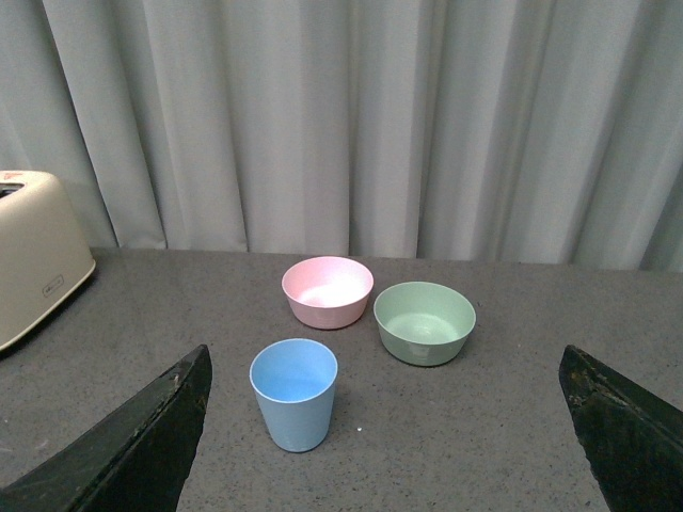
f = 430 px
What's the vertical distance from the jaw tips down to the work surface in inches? 11.1
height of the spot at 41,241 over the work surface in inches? 4.0
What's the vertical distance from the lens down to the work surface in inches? 13.9
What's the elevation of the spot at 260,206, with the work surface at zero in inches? 3.3
